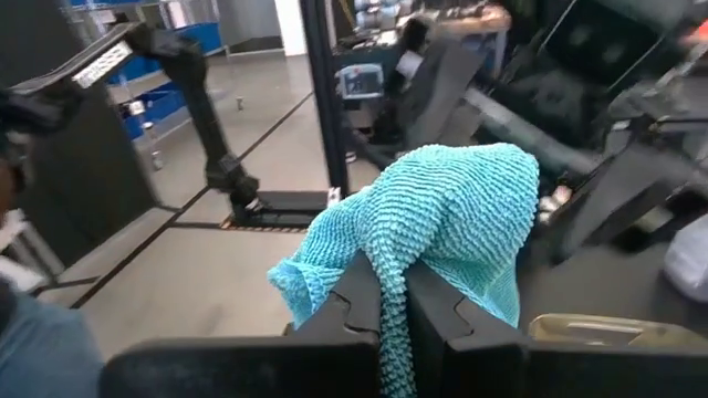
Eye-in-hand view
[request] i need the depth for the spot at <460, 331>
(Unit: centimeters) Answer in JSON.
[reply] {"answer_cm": 6}
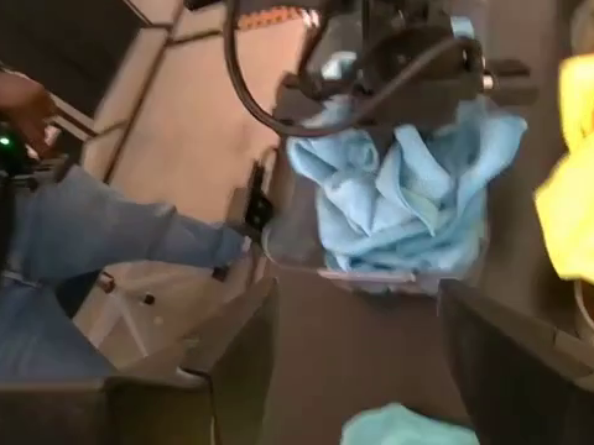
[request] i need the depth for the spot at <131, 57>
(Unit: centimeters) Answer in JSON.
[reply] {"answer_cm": 254}
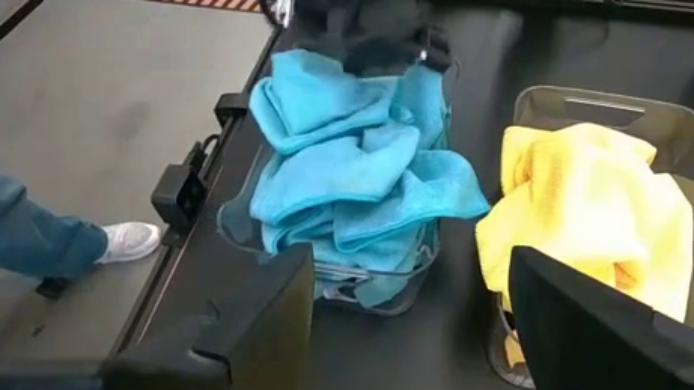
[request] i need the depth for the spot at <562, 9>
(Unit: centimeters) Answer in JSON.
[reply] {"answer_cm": 69}
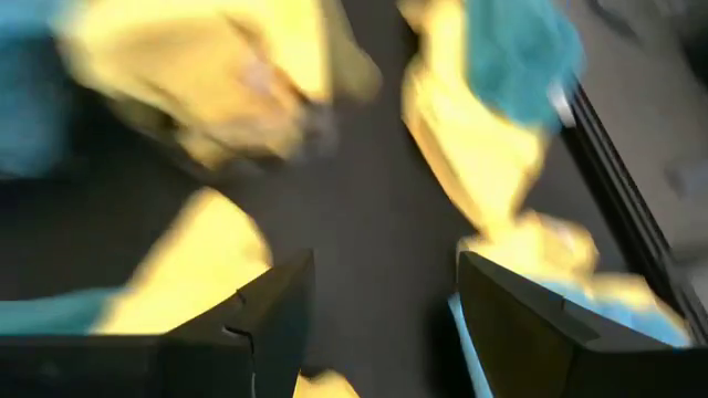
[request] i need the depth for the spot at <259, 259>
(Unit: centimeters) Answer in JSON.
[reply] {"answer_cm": 27}
